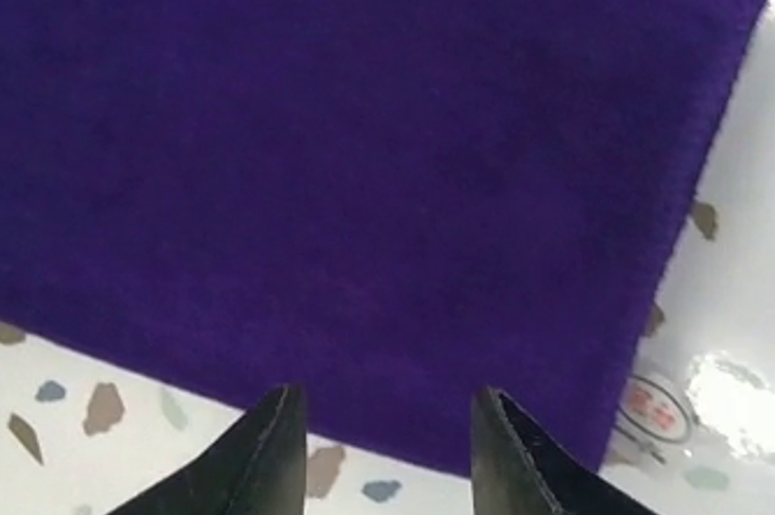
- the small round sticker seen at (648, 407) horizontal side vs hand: Right.
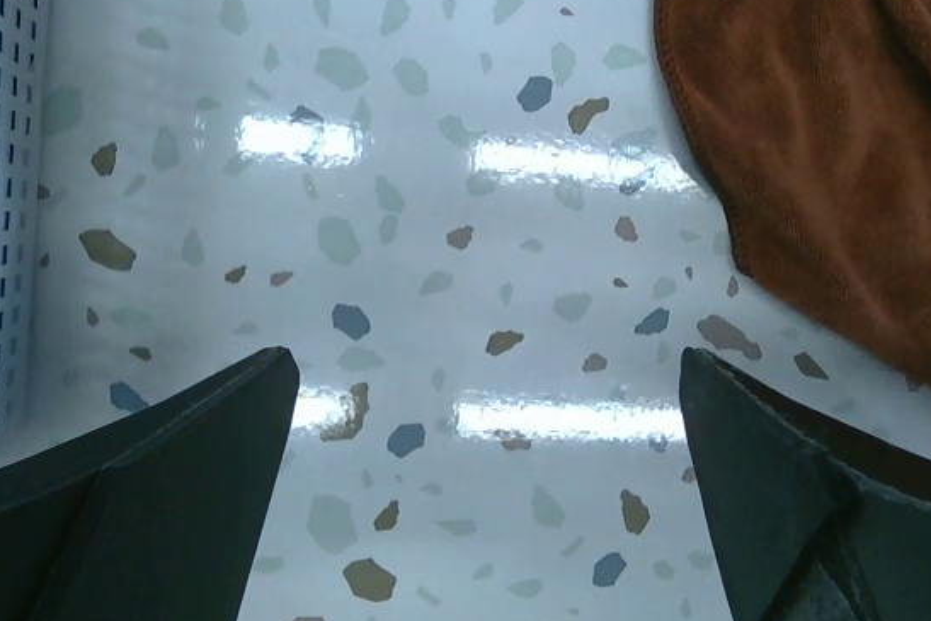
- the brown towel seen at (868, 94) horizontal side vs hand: Right.
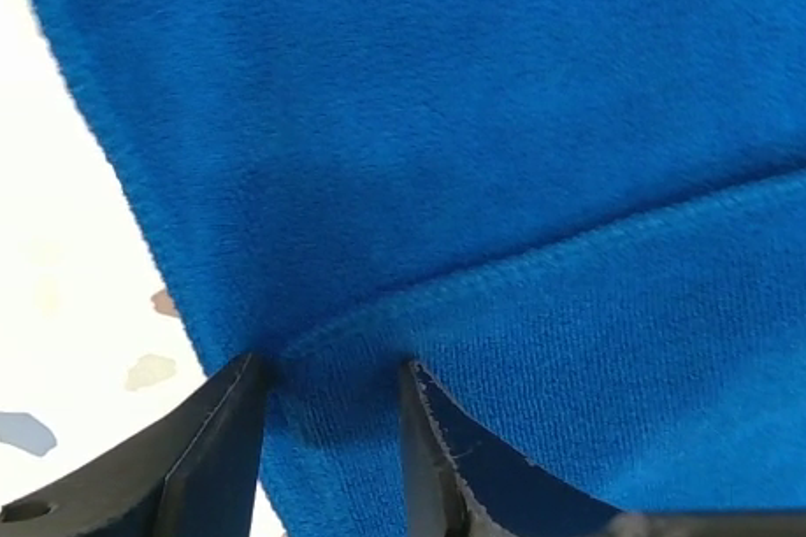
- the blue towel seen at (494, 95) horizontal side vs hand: Right.
